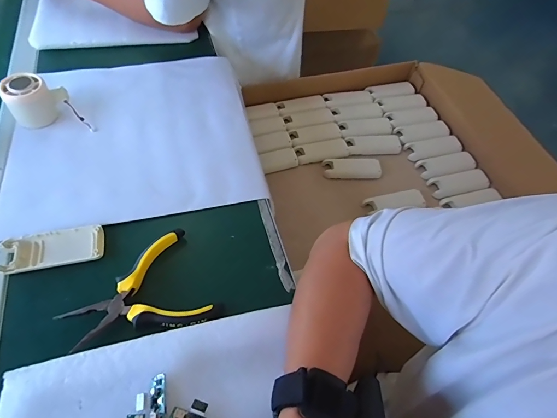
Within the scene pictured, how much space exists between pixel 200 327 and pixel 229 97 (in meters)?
0.358

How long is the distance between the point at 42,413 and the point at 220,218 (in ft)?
0.812

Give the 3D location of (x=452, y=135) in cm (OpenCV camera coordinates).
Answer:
(34.2, -14.5, 69.5)

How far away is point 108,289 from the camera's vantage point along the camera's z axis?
1.122ft

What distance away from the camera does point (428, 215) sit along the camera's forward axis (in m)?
0.279

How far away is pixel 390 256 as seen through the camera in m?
0.295

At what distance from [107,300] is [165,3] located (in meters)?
0.432

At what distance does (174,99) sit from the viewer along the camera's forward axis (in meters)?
0.518

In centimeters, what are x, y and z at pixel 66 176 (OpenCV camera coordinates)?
(-26.8, -4.1, 41.7)

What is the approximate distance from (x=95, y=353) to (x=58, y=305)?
0.073 metres

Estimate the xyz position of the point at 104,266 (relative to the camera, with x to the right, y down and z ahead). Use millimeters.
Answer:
(-190, 63, 362)

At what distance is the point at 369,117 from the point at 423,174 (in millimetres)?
162

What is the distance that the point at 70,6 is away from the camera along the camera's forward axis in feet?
2.069

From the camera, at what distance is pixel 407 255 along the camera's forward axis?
279 mm

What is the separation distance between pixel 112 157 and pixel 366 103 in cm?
53.4

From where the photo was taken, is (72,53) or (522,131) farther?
(522,131)

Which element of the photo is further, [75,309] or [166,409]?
[75,309]

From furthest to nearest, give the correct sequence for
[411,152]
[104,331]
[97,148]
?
[411,152]
[97,148]
[104,331]

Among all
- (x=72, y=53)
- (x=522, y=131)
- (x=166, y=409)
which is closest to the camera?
(x=166, y=409)

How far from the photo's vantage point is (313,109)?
72.2cm

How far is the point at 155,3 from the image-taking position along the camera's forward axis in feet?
1.652

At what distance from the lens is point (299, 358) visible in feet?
0.890

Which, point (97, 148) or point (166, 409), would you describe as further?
point (97, 148)
